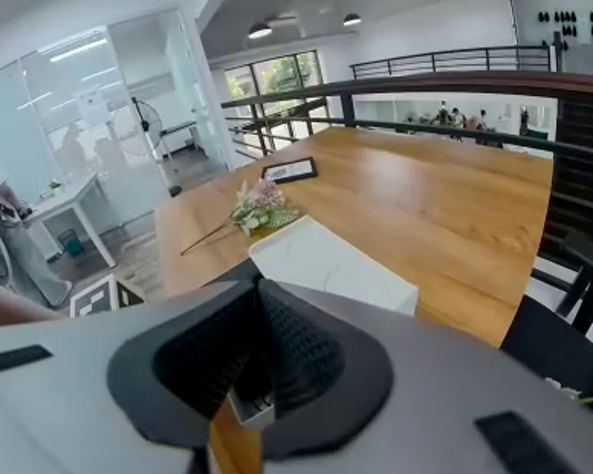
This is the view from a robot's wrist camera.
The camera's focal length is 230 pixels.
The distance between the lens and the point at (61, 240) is 187 centimetres.
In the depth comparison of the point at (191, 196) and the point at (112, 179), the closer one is the point at (191, 196).
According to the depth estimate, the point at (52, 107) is 134 centimetres from the camera.
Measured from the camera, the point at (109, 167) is 200 centimetres away.
